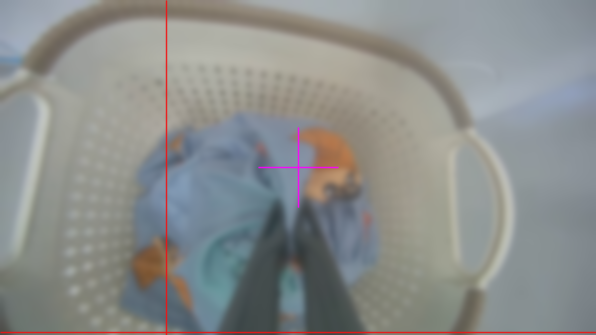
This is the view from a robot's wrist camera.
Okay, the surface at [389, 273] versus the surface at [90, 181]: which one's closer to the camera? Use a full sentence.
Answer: Comparing the surface at [389, 273] with the surface at [90, 181], the nearer to the camera is the surface at [90, 181].
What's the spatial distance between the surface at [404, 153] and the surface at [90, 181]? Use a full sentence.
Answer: Measured in 3D, the distance from the surface at [404, 153] to the surface at [90, 181] is 25 cm.
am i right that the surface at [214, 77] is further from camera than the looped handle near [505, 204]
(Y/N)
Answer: Y.
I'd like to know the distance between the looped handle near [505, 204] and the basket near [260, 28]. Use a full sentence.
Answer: The basket near [260, 28] lies at a distance from the looped handle near [505, 204] of about 19 cm.
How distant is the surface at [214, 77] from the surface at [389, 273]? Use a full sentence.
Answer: Measured point to point, the surface at [389, 273] and the surface at [214, 77] are 23 cm apart.
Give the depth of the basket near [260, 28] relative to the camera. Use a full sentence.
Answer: The basket near [260, 28] appears at a camera distance of 15 cm.
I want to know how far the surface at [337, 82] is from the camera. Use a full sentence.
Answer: The image puts the surface at [337, 82] at a depth of 19 cm.
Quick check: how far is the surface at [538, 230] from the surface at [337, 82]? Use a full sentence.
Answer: The actual distance between the surface at [538, 230] and the surface at [337, 82] is close to 37 cm.
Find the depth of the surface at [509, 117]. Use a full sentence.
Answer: The range from the camera to the surface at [509, 117] is 34 cm.
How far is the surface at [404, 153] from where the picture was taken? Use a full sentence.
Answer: Relative to the camera, the surface at [404, 153] sits at a depth of 21 cm.
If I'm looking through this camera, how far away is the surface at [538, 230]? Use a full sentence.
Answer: The camera is separated from the surface at [538, 230] by 31 cm.
